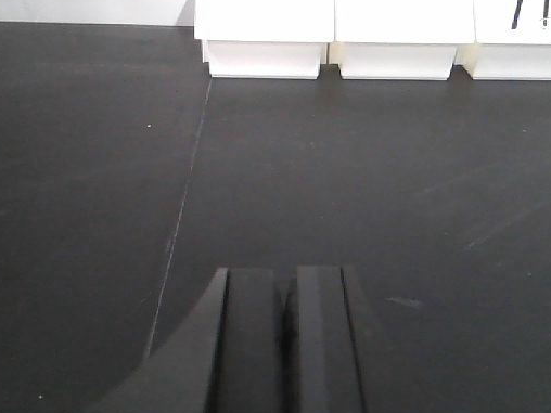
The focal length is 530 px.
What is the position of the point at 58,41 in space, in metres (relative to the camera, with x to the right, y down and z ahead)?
(-0.294, -0.223, 0.719)

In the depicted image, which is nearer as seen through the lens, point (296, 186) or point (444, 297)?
point (444, 297)

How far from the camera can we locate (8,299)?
33.2 centimetres

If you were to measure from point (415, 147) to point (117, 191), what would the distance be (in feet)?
0.89

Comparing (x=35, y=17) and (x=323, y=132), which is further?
(x=35, y=17)

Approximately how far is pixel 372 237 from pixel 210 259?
116 millimetres

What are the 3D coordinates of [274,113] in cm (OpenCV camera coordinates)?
(-0.1, -9.8, 55.4)

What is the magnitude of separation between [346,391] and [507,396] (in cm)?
24.2

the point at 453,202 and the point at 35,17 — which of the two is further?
the point at 35,17

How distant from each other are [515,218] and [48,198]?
0.36 meters

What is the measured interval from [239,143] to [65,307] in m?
0.23

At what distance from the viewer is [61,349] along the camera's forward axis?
0.30 meters

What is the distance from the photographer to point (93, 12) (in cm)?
78.4

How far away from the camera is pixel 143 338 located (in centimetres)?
30.9

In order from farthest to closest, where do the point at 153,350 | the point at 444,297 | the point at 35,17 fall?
the point at 35,17 > the point at 444,297 > the point at 153,350

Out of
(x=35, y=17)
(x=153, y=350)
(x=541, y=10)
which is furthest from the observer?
(x=35, y=17)

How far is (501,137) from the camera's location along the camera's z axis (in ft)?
1.70

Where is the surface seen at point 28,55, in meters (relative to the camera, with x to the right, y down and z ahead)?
(-0.311, -0.190, 0.672)

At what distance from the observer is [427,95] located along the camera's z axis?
59.9 cm

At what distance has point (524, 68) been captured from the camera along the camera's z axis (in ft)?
2.06

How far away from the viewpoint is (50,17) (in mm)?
789

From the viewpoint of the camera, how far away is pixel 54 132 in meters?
0.51

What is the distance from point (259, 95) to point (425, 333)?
0.35 meters
